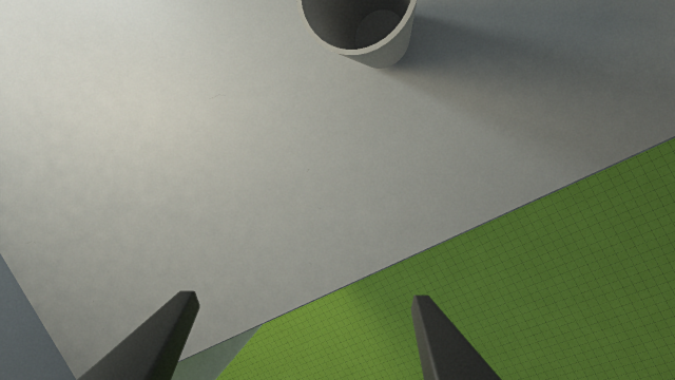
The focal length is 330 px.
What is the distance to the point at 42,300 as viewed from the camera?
1.531ft

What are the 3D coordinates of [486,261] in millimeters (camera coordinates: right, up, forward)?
(519, -248, 1147)

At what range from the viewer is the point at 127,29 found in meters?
0.35

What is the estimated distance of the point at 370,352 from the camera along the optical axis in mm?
1327

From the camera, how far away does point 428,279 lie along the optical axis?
1.21m

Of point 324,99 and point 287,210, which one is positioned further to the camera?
point 287,210

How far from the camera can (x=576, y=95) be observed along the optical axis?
0.26 m

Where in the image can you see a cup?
(361, 27)

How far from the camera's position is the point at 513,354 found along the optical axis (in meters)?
1.18

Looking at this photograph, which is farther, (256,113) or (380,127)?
(256,113)

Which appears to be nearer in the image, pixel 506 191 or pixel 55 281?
pixel 506 191

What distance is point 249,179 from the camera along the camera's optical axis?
347 millimetres

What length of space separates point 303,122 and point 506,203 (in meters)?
0.20

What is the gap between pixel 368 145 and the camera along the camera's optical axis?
0.31m

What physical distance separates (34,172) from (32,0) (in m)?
0.20

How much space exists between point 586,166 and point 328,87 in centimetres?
22.7

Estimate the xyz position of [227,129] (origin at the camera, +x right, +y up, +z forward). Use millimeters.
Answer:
(-115, 63, 344)

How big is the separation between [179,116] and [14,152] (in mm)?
265
